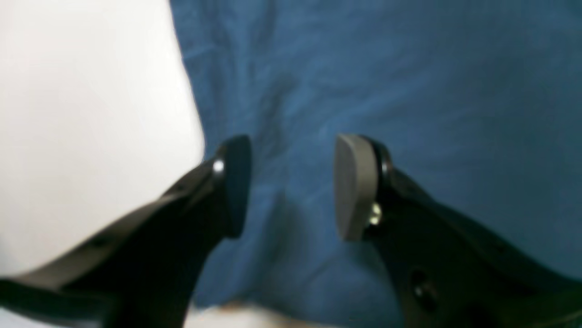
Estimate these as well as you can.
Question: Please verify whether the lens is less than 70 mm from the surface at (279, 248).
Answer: no

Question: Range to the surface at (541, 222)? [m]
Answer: Estimated at 0.152 m.

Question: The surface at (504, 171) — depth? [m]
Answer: The surface at (504, 171) sits about 0.157 m away.

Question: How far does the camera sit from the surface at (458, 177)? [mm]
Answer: I'd say 162 mm.

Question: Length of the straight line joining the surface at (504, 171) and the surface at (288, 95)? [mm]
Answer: It comes to 150 mm.

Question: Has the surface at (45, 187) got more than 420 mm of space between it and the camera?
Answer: no

